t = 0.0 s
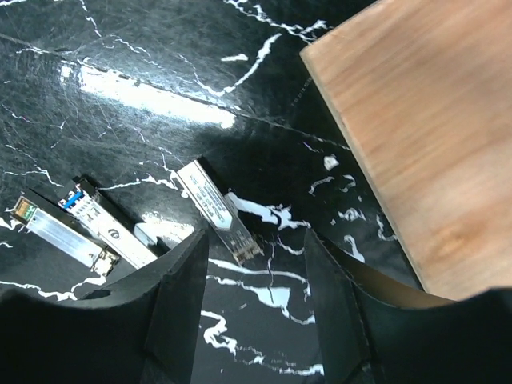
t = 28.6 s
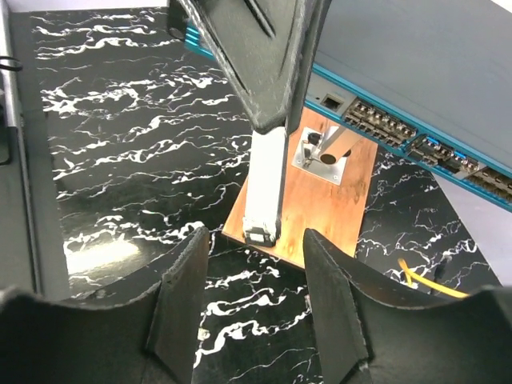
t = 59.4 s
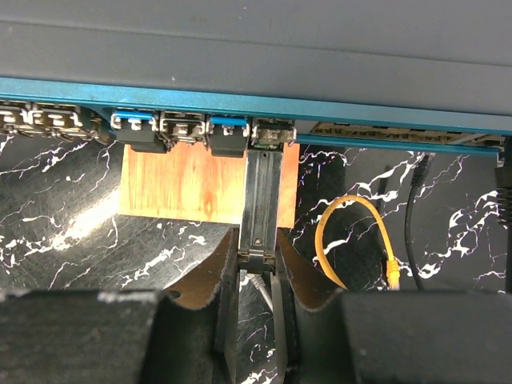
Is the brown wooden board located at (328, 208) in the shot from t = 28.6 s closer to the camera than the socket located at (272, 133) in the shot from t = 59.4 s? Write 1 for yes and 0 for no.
0
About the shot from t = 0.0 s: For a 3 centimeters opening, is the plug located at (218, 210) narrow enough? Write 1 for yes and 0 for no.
1
